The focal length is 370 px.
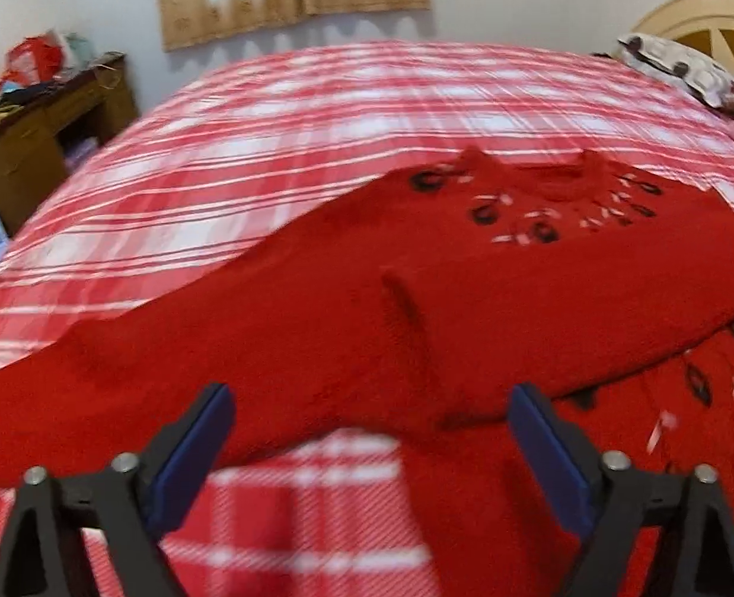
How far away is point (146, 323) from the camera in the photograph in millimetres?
209

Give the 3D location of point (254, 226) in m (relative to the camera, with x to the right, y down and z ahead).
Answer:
(-0.092, -0.058, 0.282)

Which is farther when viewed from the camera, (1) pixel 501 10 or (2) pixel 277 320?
(1) pixel 501 10

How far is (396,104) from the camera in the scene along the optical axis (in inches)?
18.26

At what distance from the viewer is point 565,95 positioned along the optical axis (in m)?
0.505

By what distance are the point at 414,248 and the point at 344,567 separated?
0.188m

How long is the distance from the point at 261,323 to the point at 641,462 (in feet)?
0.712

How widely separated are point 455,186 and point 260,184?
18.4cm

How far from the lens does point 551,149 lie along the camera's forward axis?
34.8 cm

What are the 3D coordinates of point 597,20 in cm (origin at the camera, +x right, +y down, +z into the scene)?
(127.8, -151.5, 123.6)

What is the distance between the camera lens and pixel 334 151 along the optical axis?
365mm

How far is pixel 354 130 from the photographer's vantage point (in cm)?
40.2

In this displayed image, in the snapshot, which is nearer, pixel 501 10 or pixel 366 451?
pixel 366 451

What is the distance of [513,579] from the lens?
103mm

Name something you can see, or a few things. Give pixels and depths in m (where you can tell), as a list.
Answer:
- patterned pillow (682, 70)
- cluttered wooden desk (42, 136)
- red-and-white plaid bed (380, 94): 0.510 m
- red fuzzy sweater (439, 296): 0.185 m

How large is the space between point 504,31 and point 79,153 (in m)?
2.387

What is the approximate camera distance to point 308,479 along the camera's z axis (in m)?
0.145

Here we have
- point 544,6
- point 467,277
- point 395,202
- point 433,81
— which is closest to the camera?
point 467,277
